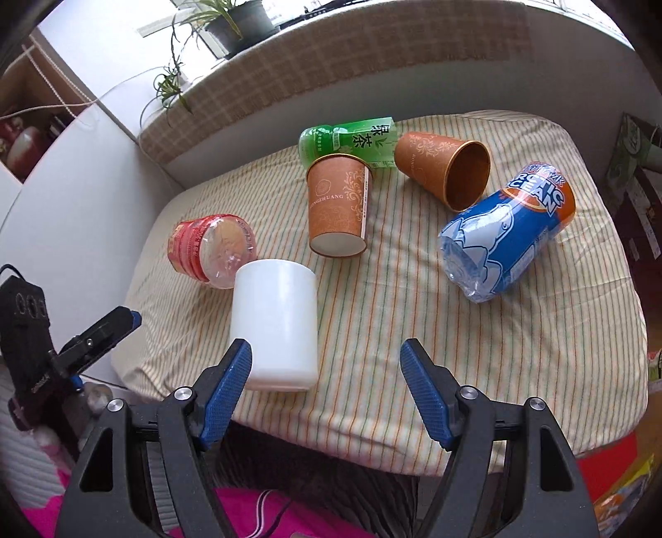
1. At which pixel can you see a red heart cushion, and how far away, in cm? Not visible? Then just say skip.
skip
